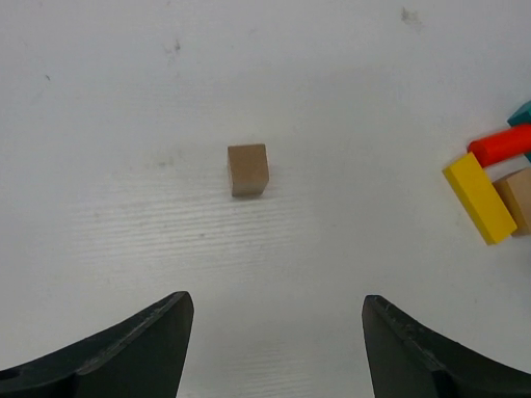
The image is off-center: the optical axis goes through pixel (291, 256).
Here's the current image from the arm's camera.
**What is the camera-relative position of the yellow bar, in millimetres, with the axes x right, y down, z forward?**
(141, -65, 328)

